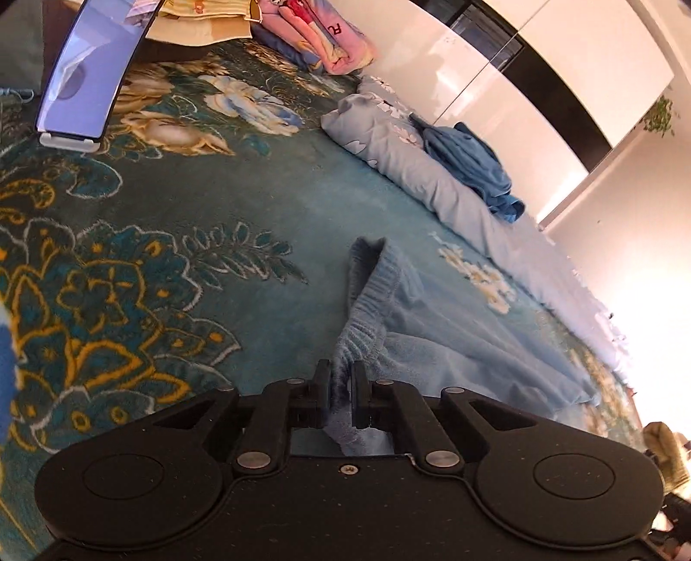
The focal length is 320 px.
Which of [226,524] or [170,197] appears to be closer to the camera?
[226,524]

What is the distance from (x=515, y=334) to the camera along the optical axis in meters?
0.462

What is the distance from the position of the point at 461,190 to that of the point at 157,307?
0.557 m

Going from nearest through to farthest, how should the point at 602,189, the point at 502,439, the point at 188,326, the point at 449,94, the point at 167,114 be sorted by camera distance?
1. the point at 502,439
2. the point at 188,326
3. the point at 167,114
4. the point at 449,94
5. the point at 602,189

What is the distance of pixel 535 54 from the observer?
1279 mm

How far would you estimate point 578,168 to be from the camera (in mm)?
1671

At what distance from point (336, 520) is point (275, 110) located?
0.570 meters

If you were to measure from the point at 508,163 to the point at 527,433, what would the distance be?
83.42 inches

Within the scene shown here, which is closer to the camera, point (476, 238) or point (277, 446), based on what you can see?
point (277, 446)

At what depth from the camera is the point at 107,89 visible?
0.169m

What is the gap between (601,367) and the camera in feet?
2.522

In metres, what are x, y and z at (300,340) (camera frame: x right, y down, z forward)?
(-0.034, 0.035, 0.214)

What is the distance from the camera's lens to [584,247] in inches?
106.43

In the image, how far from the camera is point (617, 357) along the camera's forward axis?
0.801 metres

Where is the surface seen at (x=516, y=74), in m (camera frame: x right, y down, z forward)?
(0.965, -1.246, 1.395)

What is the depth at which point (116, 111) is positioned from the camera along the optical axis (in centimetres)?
24.0

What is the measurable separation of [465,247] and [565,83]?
5.800ft

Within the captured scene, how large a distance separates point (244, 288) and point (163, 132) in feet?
0.706

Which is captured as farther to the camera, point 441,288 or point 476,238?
point 476,238

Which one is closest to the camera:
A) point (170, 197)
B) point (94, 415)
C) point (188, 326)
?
point (94, 415)

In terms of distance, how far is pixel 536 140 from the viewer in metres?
1.629

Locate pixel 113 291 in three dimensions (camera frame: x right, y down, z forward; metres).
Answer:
(-0.135, 0.002, 0.147)

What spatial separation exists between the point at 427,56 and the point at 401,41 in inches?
6.62
